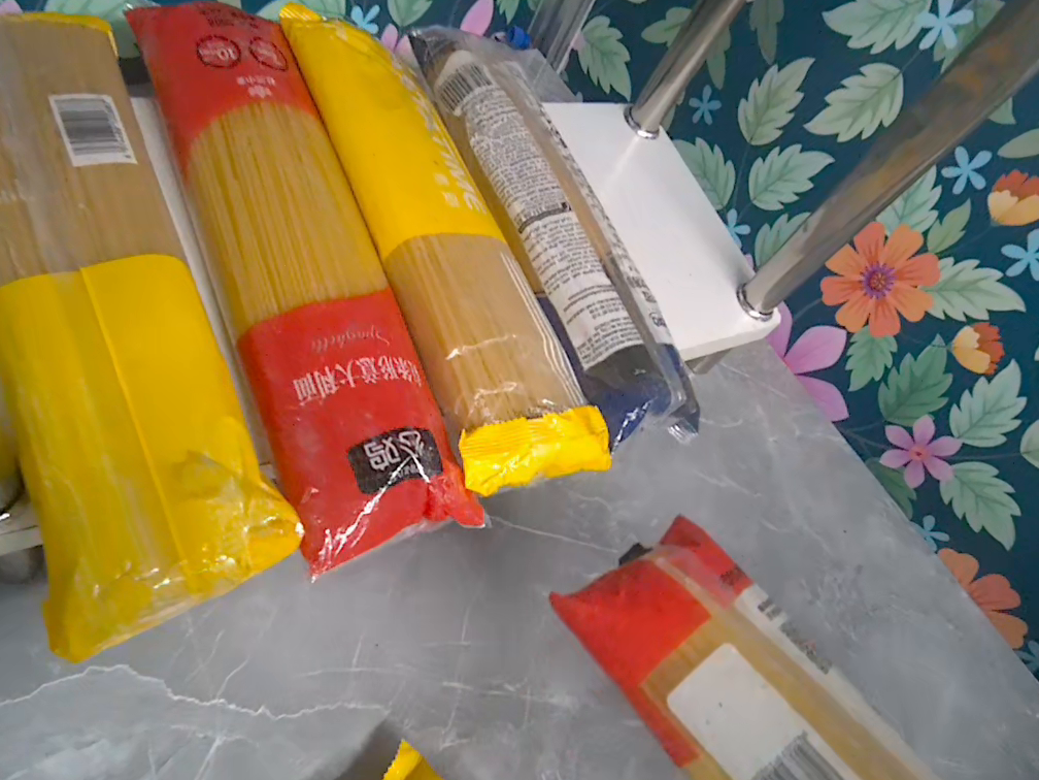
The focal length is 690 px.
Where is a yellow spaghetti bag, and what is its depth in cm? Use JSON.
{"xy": [530, 429], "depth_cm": 31.5}
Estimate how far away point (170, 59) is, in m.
0.327
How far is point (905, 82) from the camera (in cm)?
51.1
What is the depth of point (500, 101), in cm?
40.5
